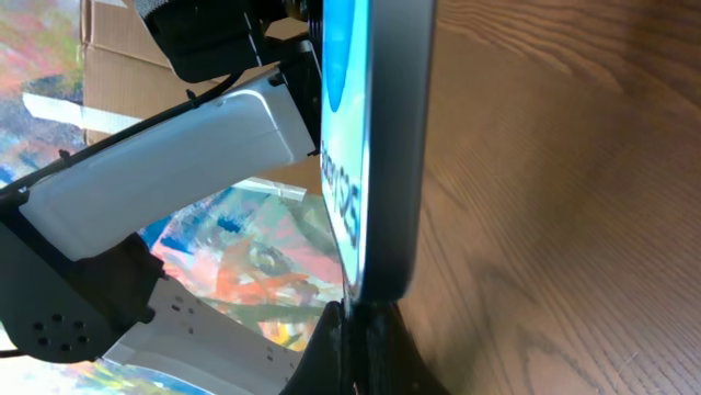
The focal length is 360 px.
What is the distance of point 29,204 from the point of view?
8.56 inches

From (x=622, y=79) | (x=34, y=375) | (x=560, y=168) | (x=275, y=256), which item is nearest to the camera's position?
(x=622, y=79)

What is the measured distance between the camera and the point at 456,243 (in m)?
0.449

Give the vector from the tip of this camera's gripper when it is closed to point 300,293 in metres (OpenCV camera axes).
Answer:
(-0.148, 0.275, 1.032)

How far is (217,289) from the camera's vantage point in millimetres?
1073

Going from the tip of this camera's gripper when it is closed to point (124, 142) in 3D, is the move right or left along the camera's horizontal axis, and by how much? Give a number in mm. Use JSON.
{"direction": "left", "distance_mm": 142}

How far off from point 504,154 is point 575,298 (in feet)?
0.567

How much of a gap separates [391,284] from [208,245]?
1.025 m

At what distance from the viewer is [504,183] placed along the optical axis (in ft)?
1.279

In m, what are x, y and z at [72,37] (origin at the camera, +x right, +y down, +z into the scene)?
(-0.511, -0.294, 0.655)

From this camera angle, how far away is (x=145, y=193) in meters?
0.235

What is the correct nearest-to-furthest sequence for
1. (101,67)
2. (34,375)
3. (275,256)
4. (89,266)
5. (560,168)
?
(89,266), (560,168), (101,67), (275,256), (34,375)

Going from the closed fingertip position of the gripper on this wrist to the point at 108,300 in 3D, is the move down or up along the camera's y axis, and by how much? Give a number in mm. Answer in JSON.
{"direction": "down", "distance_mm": 40}

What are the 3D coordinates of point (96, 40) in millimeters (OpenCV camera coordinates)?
(-468, -290, 657)

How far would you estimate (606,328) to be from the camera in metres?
0.257

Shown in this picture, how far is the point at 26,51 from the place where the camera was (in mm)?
662

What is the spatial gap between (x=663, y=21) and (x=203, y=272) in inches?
42.18

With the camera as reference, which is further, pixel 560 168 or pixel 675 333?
pixel 560 168

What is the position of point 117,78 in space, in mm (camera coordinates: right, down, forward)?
(-454, -232, 696)

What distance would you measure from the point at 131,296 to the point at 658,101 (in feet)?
1.375

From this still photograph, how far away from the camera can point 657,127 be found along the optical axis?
25.4cm

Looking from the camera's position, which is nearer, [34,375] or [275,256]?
[275,256]

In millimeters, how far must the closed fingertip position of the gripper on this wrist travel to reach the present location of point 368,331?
23

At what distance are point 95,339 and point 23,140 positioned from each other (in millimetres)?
739

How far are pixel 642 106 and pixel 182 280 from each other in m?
1.091

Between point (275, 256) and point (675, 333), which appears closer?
point (675, 333)

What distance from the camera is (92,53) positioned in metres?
0.669
